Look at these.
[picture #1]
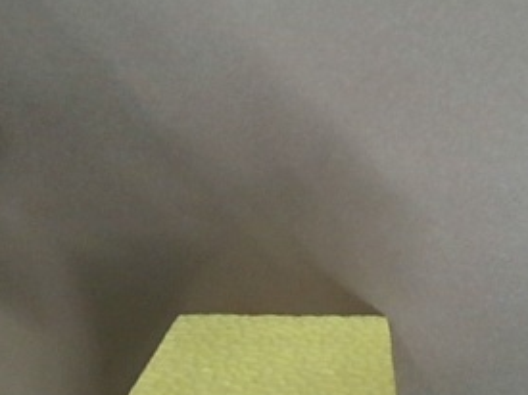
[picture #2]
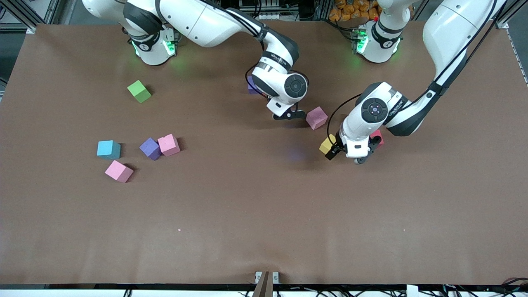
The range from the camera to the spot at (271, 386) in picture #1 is 160 mm.
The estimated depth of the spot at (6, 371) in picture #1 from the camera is 225 mm.
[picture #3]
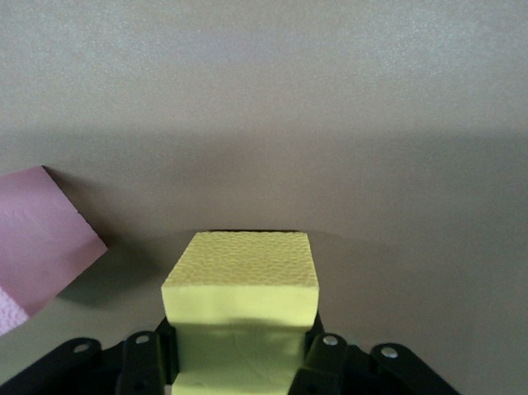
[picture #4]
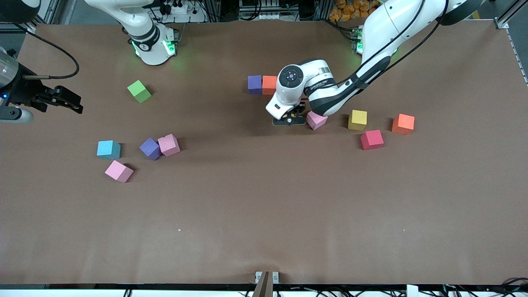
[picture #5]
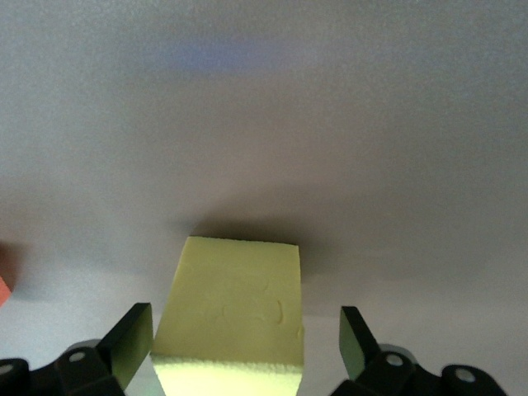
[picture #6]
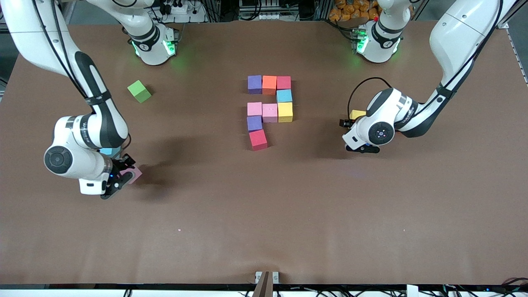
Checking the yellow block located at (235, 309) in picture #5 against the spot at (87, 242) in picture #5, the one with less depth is the yellow block located at (235, 309) in picture #5.
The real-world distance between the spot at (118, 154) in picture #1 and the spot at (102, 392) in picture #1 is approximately 71 mm.
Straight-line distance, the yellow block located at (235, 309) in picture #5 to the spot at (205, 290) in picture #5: 17 mm.
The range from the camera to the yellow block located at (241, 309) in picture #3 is 120 mm.
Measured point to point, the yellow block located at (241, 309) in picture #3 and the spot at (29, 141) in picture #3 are 144 mm apart.
